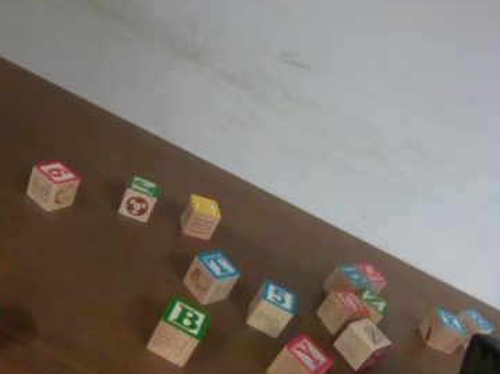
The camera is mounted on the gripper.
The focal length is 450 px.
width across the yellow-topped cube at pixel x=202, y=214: 1.4in
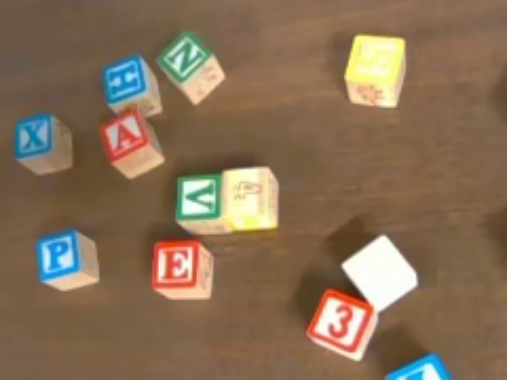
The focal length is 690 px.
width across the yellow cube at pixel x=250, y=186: 1.3in
